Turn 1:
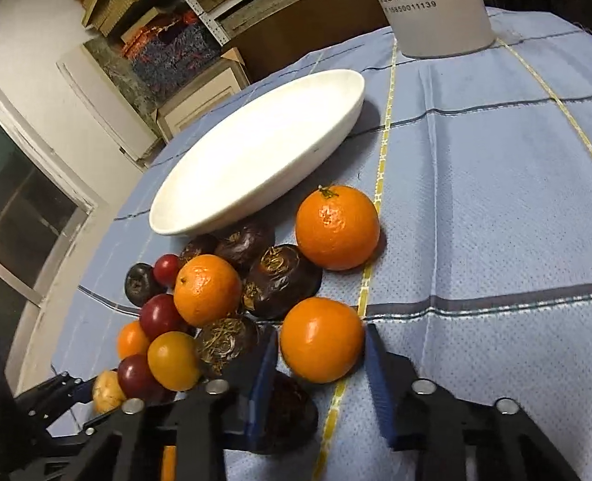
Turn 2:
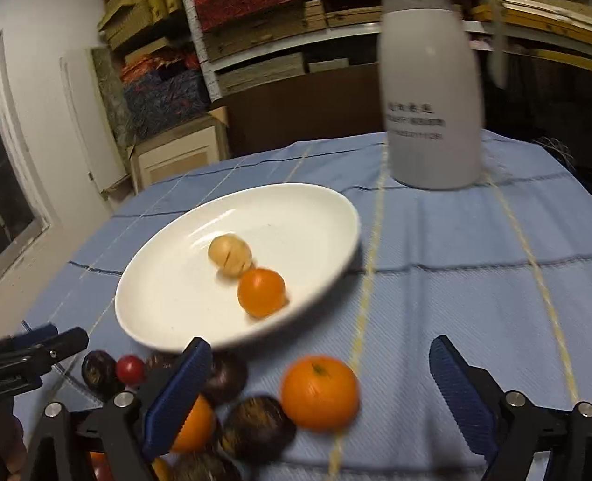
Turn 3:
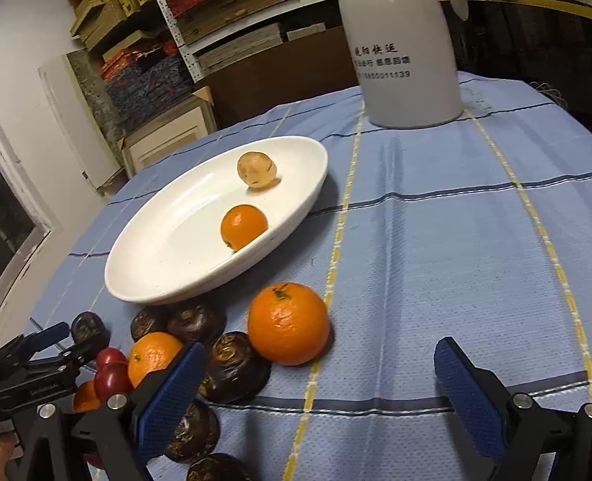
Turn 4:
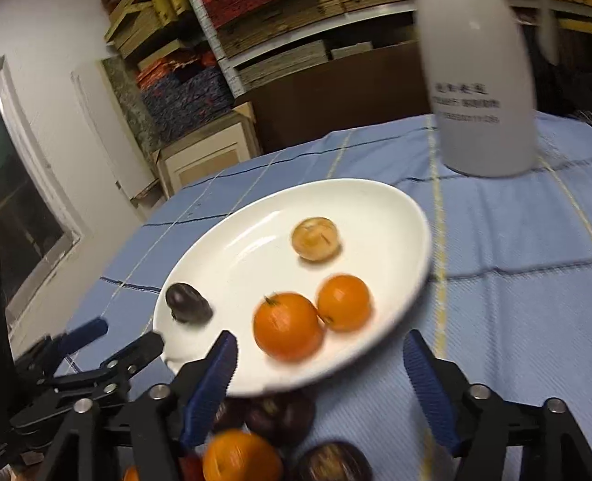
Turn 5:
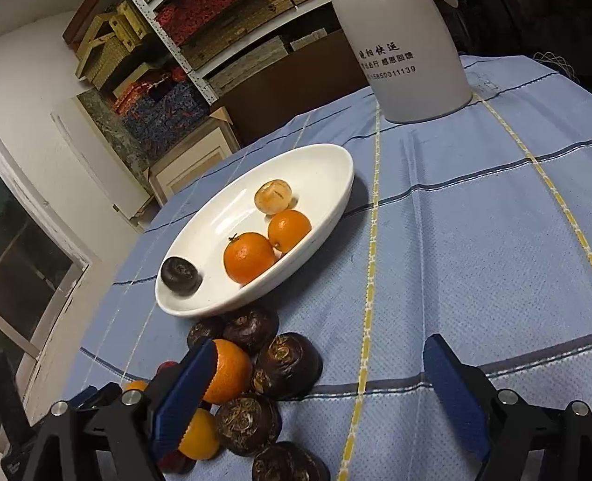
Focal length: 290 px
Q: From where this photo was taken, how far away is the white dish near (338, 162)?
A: 29.6 cm.
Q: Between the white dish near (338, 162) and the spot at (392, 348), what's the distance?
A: 20.5 cm.
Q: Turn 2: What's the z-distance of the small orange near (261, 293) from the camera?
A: 20.6 cm.
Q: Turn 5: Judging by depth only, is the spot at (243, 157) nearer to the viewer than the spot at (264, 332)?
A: No.
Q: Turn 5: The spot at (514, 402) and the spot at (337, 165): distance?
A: 27.5 cm.
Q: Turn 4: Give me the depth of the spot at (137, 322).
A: 32.2 cm.
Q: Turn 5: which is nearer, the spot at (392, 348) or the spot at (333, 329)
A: The spot at (392, 348).
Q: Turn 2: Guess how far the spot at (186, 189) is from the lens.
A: 58.6 cm.
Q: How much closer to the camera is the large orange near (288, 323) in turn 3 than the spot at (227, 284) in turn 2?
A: 13.4 cm.
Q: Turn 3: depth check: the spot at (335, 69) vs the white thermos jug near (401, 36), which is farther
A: The spot at (335, 69).
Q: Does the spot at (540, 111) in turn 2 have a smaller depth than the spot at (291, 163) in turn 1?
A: No.
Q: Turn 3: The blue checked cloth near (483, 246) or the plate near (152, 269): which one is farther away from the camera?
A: The plate.
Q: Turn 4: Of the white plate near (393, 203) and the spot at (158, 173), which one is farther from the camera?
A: The spot at (158, 173).
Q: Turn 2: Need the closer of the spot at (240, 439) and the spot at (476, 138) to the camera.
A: The spot at (240, 439).
